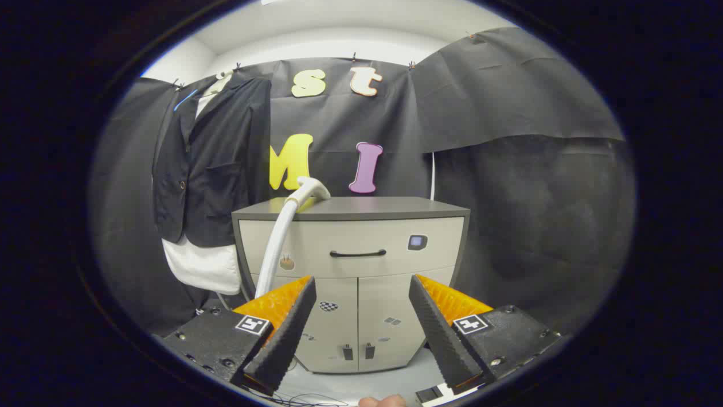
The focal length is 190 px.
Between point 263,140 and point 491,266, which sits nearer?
point 263,140

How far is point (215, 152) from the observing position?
37.1cm

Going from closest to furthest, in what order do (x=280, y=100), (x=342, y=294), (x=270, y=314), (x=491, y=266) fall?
(x=270, y=314)
(x=342, y=294)
(x=491, y=266)
(x=280, y=100)

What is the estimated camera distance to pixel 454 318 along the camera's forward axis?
7.0 centimetres

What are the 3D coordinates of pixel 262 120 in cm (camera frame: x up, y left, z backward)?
(28.3, 29.6, -43.8)

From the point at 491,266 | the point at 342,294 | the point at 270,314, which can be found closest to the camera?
the point at 270,314

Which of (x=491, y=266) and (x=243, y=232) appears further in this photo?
(x=491, y=266)

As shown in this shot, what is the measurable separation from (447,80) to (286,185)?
3.284 ft

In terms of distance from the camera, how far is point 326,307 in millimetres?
379

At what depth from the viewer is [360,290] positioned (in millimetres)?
377

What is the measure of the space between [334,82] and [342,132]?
393 millimetres

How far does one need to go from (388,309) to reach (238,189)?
0.534 meters

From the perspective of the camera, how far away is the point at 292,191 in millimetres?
897

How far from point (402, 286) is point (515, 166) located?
0.566 m

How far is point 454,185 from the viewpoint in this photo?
80.1cm

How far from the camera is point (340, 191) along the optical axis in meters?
0.972

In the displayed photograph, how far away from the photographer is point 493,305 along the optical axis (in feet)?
1.643

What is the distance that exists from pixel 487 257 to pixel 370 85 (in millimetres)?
1181

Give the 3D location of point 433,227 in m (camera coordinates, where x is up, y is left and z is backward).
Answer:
(-0.058, -0.151, -0.366)

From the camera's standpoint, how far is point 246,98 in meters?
0.385

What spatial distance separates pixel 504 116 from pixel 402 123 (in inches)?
24.69

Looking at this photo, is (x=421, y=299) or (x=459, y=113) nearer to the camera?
(x=421, y=299)

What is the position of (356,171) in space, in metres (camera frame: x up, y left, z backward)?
(0.191, 0.028, -0.966)
